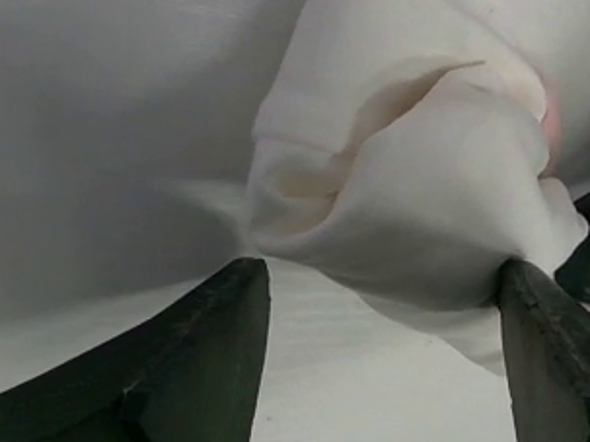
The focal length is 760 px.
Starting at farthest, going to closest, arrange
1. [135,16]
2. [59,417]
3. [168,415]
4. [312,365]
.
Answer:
[312,365]
[135,16]
[168,415]
[59,417]

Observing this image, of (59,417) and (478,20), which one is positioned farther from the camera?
(478,20)

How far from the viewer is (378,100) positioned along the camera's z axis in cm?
13.9

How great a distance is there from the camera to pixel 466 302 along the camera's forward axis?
0.507 ft

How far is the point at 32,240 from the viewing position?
139 millimetres

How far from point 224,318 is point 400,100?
0.167 feet

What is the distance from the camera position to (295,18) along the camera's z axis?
13.1cm

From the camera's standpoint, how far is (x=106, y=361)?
0.098 metres

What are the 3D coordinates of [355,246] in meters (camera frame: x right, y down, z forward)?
(0.011, 0.005, 0.140)

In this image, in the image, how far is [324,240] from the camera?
0.139m

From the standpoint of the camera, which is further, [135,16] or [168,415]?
[135,16]

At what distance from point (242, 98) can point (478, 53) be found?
0.153 ft

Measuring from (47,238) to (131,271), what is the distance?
0.017m

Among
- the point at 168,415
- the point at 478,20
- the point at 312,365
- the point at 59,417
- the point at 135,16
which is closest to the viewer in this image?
the point at 59,417

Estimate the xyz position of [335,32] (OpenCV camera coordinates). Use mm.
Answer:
(7, -33, 131)

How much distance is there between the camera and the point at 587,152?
18.1cm

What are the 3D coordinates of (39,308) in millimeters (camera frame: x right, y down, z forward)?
(-46, 16, 148)

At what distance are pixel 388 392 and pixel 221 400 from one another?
0.295 feet

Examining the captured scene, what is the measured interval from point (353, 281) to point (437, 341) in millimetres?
61

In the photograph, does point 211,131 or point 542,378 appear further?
point 211,131

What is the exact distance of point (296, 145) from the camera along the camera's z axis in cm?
13.8

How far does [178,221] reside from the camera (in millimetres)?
147
